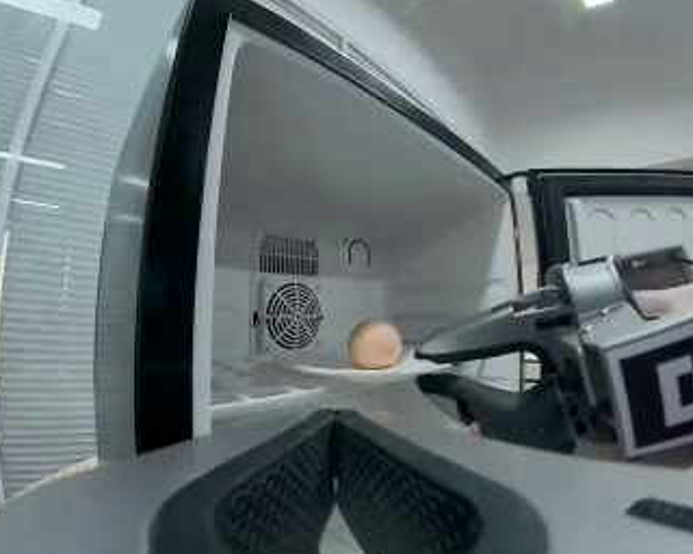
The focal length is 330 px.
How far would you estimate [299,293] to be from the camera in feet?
1.31

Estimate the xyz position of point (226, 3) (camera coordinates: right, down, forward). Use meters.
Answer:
(-0.061, -0.142, 0.130)

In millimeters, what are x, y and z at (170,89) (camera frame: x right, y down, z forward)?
(-75, -80, 115)

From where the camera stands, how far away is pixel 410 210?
16.42 inches

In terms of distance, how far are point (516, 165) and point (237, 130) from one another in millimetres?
3177

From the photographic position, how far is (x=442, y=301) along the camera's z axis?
1.445ft

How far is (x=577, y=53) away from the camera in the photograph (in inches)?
91.14

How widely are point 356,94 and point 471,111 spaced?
2.85 m

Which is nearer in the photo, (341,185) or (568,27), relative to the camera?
(341,185)

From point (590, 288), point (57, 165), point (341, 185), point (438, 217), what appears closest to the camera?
point (590, 288)

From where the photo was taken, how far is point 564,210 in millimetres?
353

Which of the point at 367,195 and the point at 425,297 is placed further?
the point at 425,297

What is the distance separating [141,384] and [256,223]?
27.9cm

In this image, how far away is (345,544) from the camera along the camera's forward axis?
31.0cm

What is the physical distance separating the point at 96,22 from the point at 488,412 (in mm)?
1207

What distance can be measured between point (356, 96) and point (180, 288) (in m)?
0.17

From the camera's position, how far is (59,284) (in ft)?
1.98

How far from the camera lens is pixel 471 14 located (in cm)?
219.9

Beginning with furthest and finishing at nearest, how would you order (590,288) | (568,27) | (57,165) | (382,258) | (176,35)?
(568,27) > (57,165) > (382,258) > (590,288) > (176,35)

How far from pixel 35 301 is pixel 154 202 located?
0.78 metres

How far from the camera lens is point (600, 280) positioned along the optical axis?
0.18 m

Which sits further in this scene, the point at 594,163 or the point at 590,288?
the point at 594,163

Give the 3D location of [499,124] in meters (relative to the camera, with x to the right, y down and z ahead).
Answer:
(1.505, -1.462, 2.863)
